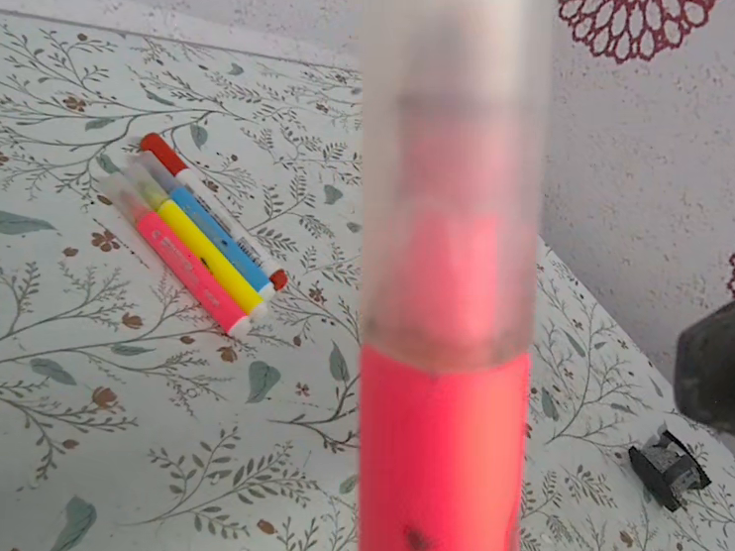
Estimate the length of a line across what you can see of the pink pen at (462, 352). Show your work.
Real size ≈ 1.4 cm
Opposite edges: (362, 351), (527, 354)
Size in the image = √((527 − 362)² + (354 − 351)²) = 165 px
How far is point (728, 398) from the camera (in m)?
0.125
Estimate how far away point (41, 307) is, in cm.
35.4
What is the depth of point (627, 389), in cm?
64.0
